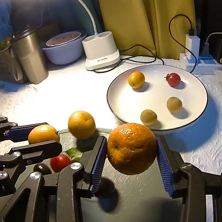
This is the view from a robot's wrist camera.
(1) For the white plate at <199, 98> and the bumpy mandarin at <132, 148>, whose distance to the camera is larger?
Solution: The white plate
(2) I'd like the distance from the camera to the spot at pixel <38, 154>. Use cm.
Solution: Approximately 12.0 cm
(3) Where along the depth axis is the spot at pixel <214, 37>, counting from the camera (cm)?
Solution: Approximately 24.5 cm
